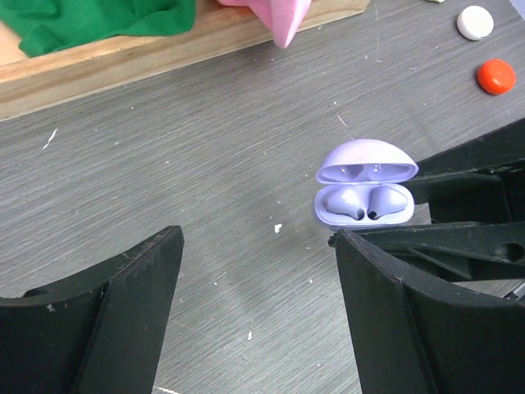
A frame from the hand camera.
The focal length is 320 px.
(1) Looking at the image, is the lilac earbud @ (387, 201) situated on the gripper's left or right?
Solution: right
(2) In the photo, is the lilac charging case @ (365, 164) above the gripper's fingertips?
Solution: yes
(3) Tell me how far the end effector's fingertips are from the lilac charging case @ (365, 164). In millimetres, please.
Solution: 58 millimetres
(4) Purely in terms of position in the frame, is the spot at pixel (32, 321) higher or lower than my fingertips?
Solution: lower
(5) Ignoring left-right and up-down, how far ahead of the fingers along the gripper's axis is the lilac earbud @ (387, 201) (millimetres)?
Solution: 10 millimetres
